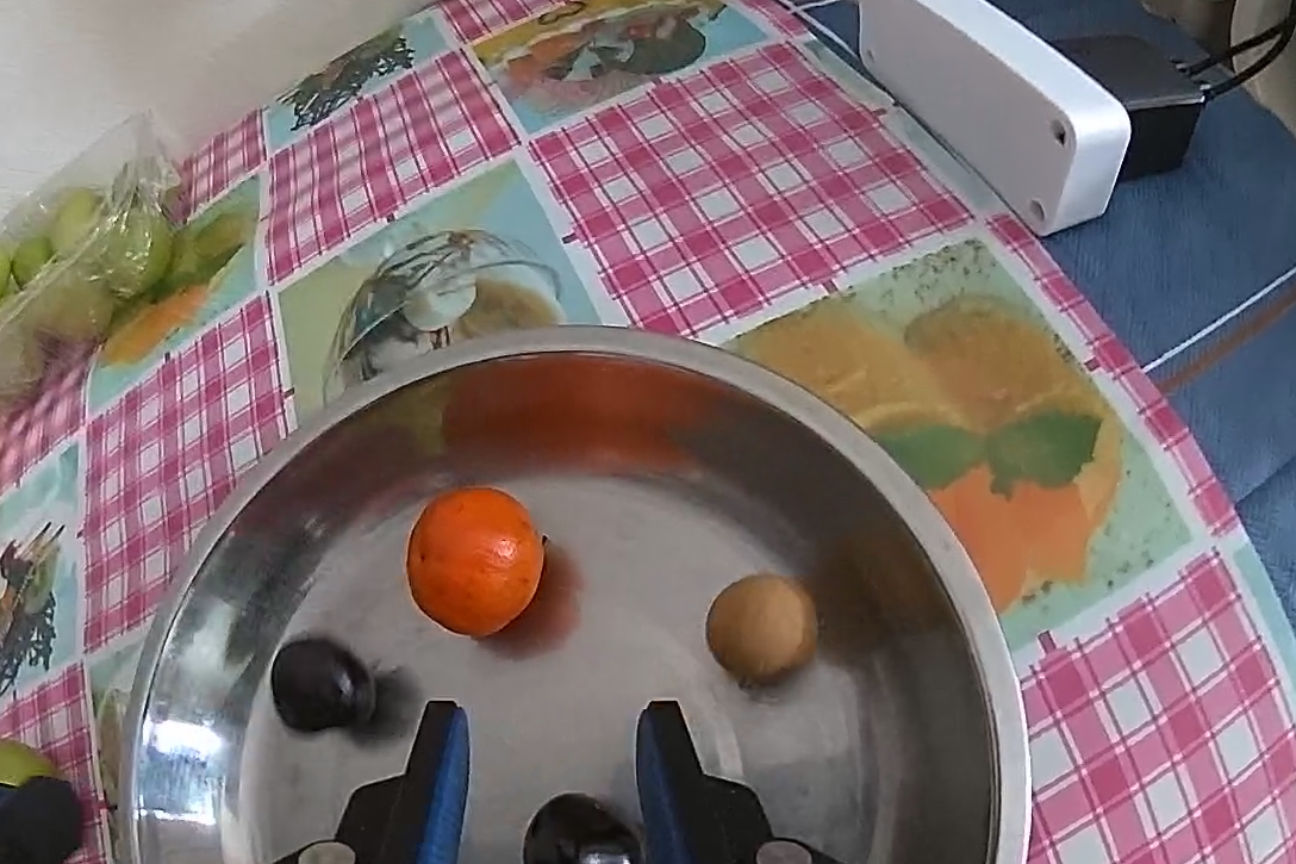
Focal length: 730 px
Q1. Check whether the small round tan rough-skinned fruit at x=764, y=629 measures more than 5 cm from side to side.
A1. no

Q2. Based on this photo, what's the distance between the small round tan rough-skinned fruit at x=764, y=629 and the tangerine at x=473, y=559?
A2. 7.0 cm

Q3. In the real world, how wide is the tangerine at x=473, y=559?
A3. 3.4 cm

